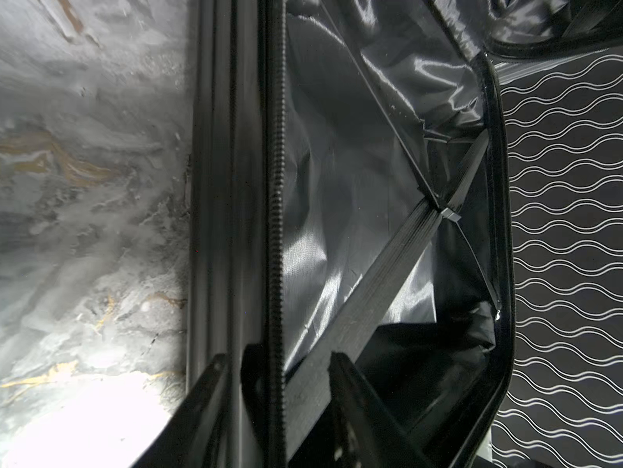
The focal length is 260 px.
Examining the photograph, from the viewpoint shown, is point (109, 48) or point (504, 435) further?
point (504, 435)

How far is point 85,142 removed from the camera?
0.122 metres

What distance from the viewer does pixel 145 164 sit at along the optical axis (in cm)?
14.3

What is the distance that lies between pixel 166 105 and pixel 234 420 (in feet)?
0.531

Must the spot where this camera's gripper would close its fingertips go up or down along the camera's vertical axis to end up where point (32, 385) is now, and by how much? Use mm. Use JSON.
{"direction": "down", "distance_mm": 18}

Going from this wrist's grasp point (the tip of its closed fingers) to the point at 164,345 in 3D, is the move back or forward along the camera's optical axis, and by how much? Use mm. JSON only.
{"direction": "forward", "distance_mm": 55}

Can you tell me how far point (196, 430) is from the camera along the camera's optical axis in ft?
0.198

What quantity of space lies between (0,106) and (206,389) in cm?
14.6

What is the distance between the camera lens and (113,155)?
131 mm

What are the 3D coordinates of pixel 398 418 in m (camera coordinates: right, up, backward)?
(0.081, -0.165, -0.266)

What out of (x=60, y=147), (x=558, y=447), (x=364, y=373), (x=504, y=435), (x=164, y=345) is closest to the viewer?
(x=60, y=147)

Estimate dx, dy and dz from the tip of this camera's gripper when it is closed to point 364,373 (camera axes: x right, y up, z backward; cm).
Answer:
(6.1, -8.3, -17.7)

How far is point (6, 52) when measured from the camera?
0.101 meters

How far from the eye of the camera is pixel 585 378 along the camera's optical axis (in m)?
0.608

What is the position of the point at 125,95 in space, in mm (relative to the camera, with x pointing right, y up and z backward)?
(-106, 73, -135)

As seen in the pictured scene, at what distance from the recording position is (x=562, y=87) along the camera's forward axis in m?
0.636

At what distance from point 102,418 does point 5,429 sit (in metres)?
0.037

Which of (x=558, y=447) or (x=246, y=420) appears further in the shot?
(x=558, y=447)

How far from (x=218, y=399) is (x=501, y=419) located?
33.96 inches

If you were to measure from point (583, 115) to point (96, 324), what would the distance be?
891 millimetres

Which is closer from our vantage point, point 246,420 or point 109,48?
point 246,420

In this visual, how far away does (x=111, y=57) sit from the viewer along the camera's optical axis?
130mm

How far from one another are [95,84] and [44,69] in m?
0.020

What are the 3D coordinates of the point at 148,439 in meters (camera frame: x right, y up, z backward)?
(-0.095, -0.111, -0.145)

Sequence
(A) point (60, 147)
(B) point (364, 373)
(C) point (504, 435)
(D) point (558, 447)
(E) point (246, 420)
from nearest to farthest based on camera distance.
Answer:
1. (E) point (246, 420)
2. (A) point (60, 147)
3. (B) point (364, 373)
4. (D) point (558, 447)
5. (C) point (504, 435)

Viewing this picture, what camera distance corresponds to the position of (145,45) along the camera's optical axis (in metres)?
0.142

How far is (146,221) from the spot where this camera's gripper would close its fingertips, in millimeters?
113
